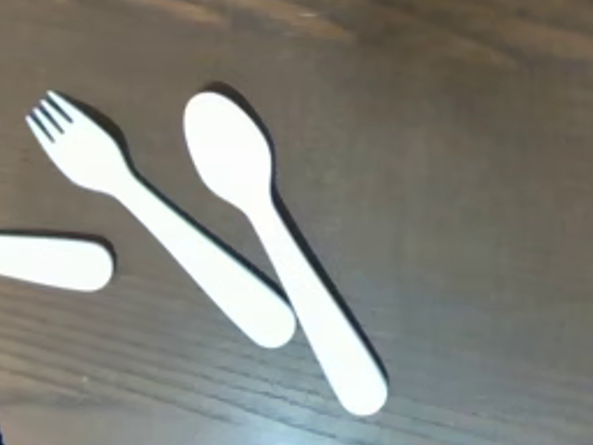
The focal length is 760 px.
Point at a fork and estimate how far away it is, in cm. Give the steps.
Location: (77, 142)
Endpoints: (38, 107), (285, 341)
Apparent size = √((285 − 38)² + (341 − 107)²) = 340 px
True size ≈ 15.9 cm
Distance = focal length × true size ÷ apparent size = 760 × 15.9 ÷ 340 = 35.5 cm
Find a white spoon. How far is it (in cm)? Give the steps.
Location: (228, 142)
Endpoints: (201, 93), (363, 416)
Apparent size = √((363 − 201)² + (416 − 93)²) = 361 px
True size ≈ 16.4 cm
Distance = focal length × true size ÷ apparent size = 760 × 16.4 ÷ 361 = 34.5 cm
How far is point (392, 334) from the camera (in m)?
0.34
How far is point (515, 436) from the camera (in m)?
0.34
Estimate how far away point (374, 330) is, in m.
0.34
